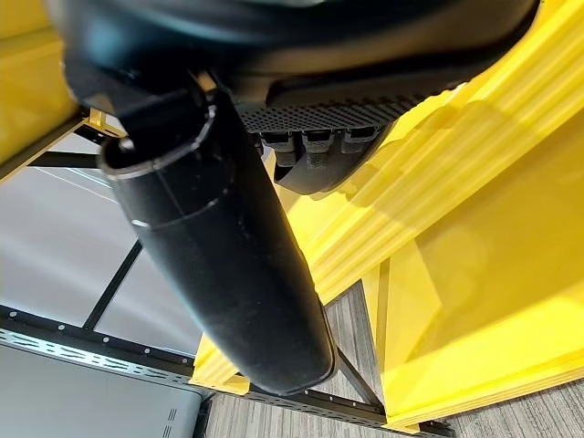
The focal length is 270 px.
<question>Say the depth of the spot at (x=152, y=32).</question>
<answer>4.6cm</answer>
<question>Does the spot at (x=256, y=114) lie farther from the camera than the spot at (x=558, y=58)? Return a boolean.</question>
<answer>false</answer>
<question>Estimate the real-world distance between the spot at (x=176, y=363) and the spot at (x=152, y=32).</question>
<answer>50.4cm</answer>
